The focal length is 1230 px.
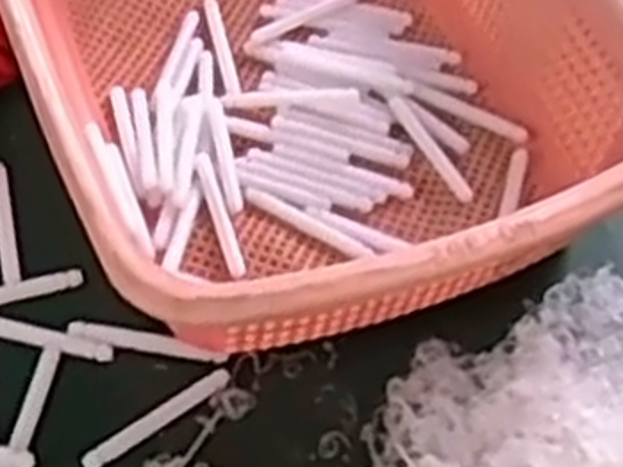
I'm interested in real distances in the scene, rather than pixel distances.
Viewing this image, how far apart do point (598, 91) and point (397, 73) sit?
0.294 feet

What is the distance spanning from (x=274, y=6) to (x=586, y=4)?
143mm

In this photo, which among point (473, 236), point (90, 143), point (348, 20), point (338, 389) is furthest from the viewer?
point (348, 20)

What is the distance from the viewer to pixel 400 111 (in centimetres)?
51.0

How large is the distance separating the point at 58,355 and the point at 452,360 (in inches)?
5.56

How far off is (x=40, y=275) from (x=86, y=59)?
0.355 feet

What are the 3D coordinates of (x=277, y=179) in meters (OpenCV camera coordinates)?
(-0.013, -0.022, 0.488)

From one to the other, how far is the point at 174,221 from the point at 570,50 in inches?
6.64

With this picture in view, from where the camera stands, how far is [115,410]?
433 mm

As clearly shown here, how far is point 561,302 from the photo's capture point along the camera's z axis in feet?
1.511

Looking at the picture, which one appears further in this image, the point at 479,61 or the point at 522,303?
the point at 479,61

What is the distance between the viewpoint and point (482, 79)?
0.531m

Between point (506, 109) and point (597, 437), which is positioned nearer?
point (597, 437)

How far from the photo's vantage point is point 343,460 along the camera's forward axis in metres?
0.427

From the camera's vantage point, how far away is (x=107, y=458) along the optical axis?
1.385 ft

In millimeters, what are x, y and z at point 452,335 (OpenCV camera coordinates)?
(51, 37, 456)

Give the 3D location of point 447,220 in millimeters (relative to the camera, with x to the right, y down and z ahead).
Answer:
(53, -5, 482)

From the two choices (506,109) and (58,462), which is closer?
(58,462)

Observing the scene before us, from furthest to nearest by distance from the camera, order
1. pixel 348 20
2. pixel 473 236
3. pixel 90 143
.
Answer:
pixel 348 20, pixel 90 143, pixel 473 236

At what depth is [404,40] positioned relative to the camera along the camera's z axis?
0.544 m

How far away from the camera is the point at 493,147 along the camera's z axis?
0.499m

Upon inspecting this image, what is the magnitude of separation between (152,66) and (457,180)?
0.140 metres

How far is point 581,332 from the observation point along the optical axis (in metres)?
0.450
